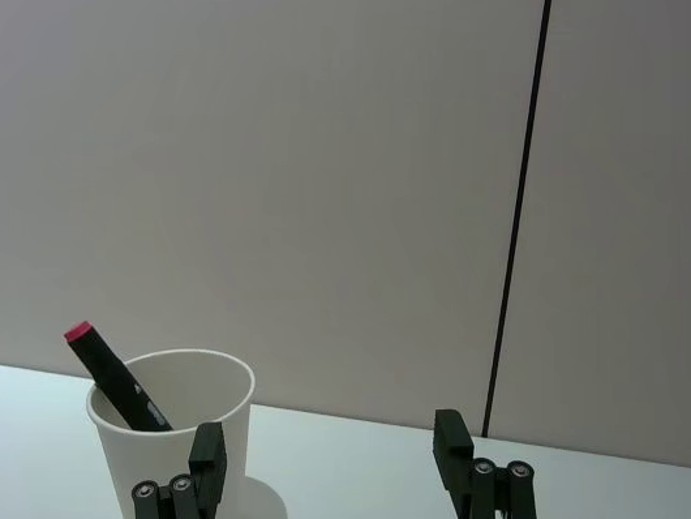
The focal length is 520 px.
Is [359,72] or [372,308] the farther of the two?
[372,308]

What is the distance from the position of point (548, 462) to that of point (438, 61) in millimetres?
307

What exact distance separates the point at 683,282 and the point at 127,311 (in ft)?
1.45

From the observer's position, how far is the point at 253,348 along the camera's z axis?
0.45 meters

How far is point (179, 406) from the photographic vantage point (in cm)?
31.6

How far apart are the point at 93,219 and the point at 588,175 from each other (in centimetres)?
39.1

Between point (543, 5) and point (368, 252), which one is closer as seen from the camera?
point (543, 5)

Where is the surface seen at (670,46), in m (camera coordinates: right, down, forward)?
(0.192, -0.126, 0.317)

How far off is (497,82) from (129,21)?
268mm

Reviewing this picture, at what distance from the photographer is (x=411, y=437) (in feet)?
1.40

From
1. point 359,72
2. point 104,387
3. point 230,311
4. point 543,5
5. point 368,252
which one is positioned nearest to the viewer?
point 104,387

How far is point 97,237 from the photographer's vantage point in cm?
44.2

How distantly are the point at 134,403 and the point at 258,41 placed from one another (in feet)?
0.84

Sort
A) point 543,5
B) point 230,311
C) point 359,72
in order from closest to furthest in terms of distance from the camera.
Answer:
point 543,5 < point 359,72 < point 230,311

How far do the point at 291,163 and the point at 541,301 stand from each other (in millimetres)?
211

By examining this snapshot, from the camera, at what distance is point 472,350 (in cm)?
40.4

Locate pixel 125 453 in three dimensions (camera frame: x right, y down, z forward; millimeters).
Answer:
(-108, 95, 241)

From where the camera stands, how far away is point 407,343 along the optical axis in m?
0.41

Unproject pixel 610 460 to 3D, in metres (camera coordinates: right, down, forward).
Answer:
(0.205, 0.156, 0.400)

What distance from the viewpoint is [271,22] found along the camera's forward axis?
35.8 centimetres

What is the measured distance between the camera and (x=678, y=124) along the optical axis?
329 mm

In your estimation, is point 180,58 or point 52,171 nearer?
point 180,58

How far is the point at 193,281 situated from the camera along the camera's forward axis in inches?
17.19
